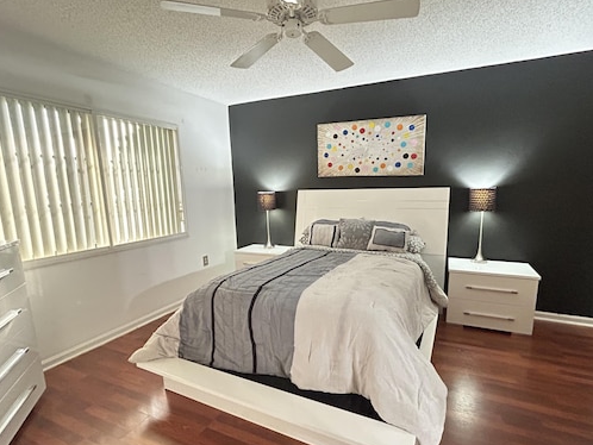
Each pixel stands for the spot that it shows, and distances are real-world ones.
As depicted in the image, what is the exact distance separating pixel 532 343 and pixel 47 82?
4.26 metres

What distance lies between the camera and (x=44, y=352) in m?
2.38

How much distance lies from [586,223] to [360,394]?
265cm

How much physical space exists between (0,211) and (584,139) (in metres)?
4.49

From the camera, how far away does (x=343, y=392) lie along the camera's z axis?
1.52 m

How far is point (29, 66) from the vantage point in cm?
239

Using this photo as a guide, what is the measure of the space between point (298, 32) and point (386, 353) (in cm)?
175

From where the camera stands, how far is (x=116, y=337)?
285 cm

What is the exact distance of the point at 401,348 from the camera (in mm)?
1457

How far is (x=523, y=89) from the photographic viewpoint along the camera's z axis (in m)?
2.79

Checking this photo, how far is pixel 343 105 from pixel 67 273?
10.0 feet

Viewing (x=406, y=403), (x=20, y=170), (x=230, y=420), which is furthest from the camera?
(x=20, y=170)

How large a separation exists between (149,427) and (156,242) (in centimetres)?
194

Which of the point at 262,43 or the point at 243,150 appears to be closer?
the point at 262,43

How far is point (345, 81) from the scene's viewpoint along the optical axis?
133 inches

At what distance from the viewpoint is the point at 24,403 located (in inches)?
70.5

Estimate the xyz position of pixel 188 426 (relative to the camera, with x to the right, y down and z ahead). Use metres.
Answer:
(-0.60, 1.15, 1.73)

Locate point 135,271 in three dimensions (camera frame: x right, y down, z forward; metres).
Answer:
(-1.55, 0.49, 3.11)

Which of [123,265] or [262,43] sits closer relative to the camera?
[262,43]

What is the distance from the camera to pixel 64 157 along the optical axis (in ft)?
8.50

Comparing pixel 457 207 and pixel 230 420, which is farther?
pixel 457 207

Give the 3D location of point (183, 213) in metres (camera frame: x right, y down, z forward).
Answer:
(-1.26, -0.09, 3.66)

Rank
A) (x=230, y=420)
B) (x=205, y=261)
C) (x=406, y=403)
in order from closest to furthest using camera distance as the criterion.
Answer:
(x=406, y=403)
(x=230, y=420)
(x=205, y=261)
